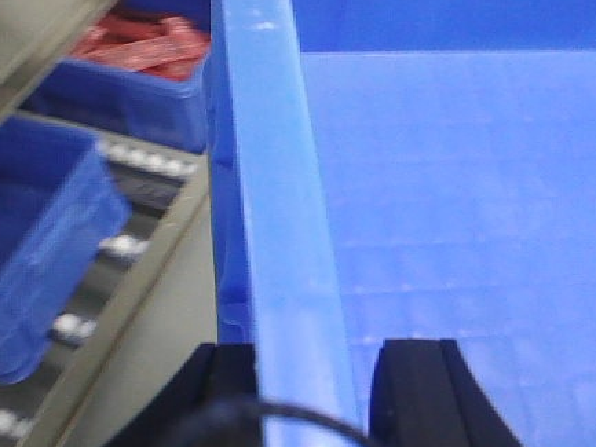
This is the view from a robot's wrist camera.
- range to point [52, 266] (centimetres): 91
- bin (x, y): [523, 246]
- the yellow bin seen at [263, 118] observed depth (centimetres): Not in view
